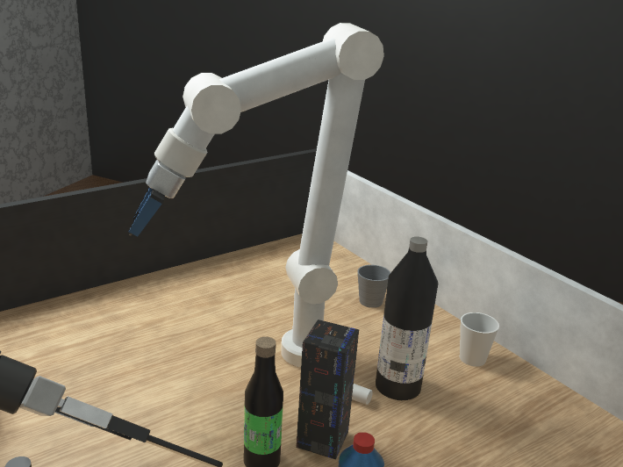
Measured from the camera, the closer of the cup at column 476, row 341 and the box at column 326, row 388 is the box.
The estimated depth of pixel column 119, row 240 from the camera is 1.5 m.
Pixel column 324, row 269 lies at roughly 1.2 m from the camera.
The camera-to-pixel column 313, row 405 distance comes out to 1.1 m.
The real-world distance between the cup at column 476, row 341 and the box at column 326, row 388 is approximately 0.4 m.
